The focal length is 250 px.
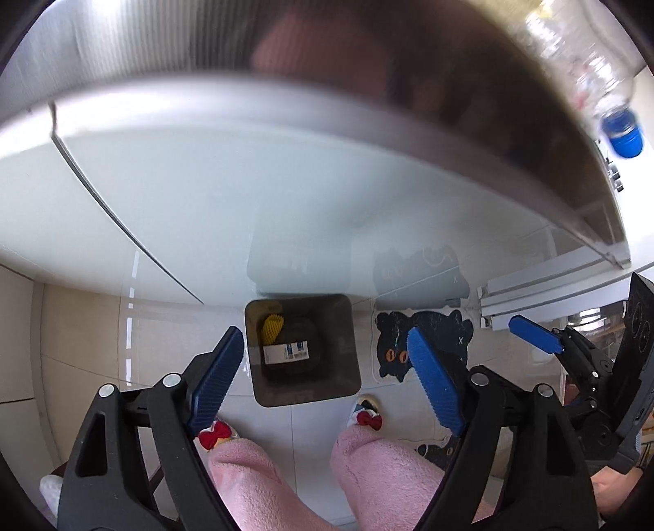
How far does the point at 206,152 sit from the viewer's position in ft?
0.285

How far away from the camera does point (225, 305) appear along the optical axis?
67.4 cm

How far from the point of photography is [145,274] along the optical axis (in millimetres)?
322

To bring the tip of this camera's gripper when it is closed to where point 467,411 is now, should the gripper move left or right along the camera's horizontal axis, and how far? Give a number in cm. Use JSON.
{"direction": "right", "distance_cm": 4.2}

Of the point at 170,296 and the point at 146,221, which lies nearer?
the point at 146,221

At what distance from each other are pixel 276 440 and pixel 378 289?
2.056 feet

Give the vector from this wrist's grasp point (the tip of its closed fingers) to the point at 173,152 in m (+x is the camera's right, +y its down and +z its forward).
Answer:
(-0.064, -0.081, -0.047)

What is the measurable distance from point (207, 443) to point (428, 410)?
836 millimetres

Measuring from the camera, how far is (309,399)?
405 mm

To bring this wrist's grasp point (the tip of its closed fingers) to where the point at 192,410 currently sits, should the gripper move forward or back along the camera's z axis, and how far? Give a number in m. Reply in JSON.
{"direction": "back", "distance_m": 0.069}

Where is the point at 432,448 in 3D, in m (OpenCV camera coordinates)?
(0.451, 0.800, 0.796)

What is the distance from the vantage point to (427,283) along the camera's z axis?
1.314ft

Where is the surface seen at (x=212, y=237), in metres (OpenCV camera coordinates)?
(-0.094, -0.021, 0.191)

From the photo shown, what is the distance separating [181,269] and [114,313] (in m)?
0.610

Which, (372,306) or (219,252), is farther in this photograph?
(372,306)

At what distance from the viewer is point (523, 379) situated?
1091 mm

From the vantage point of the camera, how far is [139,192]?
11.4cm

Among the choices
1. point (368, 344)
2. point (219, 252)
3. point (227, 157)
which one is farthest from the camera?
point (368, 344)

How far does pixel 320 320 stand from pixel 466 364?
82.9 cm

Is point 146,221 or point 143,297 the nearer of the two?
point 146,221

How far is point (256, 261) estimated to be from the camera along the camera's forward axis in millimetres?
263

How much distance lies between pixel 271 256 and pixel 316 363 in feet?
1.418

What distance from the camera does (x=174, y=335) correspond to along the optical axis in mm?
656

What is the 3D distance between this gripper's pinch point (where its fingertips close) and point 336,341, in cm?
41.2

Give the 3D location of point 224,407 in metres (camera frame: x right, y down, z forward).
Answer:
(-0.319, 0.447, 0.641)

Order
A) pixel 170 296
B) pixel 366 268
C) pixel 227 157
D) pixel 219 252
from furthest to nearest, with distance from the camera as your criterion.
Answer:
pixel 170 296 > pixel 366 268 > pixel 219 252 > pixel 227 157

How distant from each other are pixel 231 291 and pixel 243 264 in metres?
0.187
